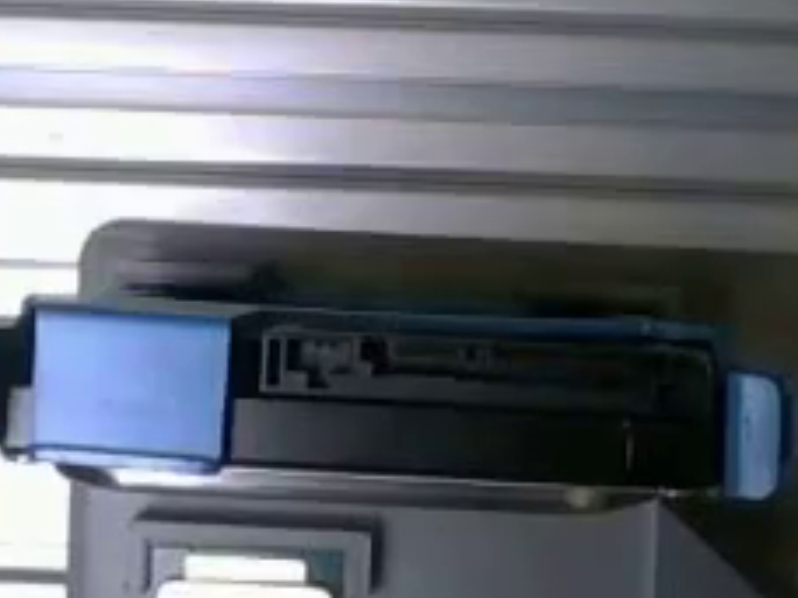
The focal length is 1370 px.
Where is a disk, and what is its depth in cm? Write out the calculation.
Pixel: (362, 403)
Edge pixels: (352, 489), (360, 311)
Span in the image = √((360 - 352)² + (489 - 311)²) = 178 px
True span ≈ 2.5 cm
Depth = focal length × true span / span in the image = 1370 × 2.5 / 178 = 19.2 cm
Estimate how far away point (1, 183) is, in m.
0.341
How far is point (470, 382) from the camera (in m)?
0.186
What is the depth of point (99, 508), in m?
0.334
